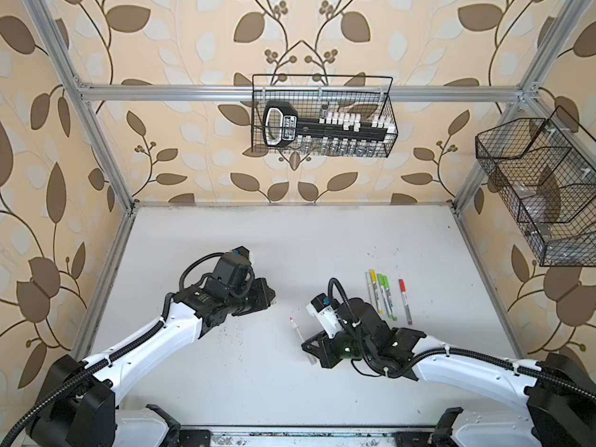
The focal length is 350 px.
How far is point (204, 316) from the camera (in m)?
0.581
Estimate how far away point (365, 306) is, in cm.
64.9
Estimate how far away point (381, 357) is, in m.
0.628
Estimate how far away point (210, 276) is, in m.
0.652
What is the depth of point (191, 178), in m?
1.197
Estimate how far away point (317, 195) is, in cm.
125.8
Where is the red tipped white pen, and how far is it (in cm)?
(405, 298), 98.3 cm
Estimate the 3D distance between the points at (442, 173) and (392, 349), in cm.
78.3
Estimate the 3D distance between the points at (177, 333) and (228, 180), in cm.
75.3
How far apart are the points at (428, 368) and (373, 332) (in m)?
0.110
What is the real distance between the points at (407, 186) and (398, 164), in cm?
10.8
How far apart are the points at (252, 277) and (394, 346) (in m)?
0.306
